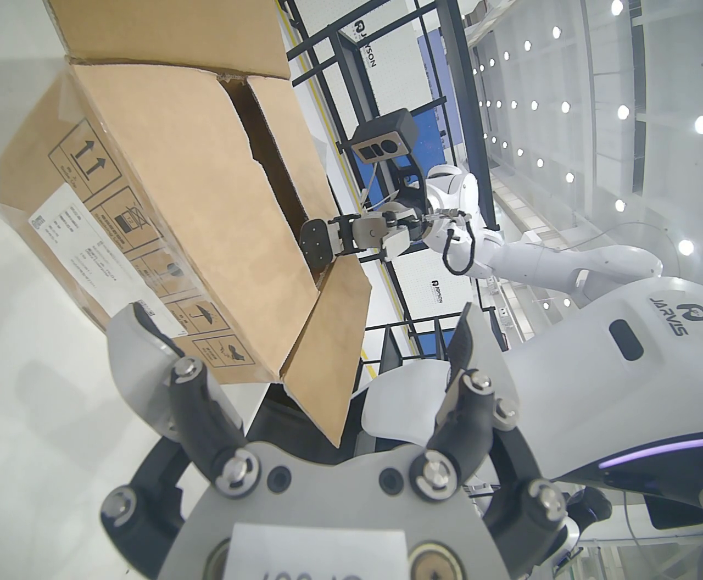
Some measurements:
Q: Which is closer: the surface at (124, 275), the surface at (317, 394)?
A: Between the surface at (124, 275) and the surface at (317, 394), the lens is nearest to the surface at (124, 275).
Q: For this image, determine the depth of the surface at (589, 219). Round it.
A: The surface at (589, 219) is at a depth of 461 centimeters.
Q: Can you tell how far the surface at (261, 464) is from the camera? Round it.
A: The surface at (261, 464) appears at a camera distance of 6 centimeters.
Q: Of the surface at (82, 179) and the surface at (608, 151), which sits deeper in the scene?
A: Comparing the surface at (608, 151) and the surface at (82, 179), the more distant object is the surface at (608, 151).
Q: Please report the distance between the lens and the surface at (596, 201). Round it.
A: The estimated depth of the surface at (596, 201) from the camera is 442 centimeters.
Q: how far is the surface at (82, 179) from the surface at (124, 275) in real life
Round it.
A: The distance separating the surface at (124, 275) and the surface at (82, 179) is roughly 7 centimeters.
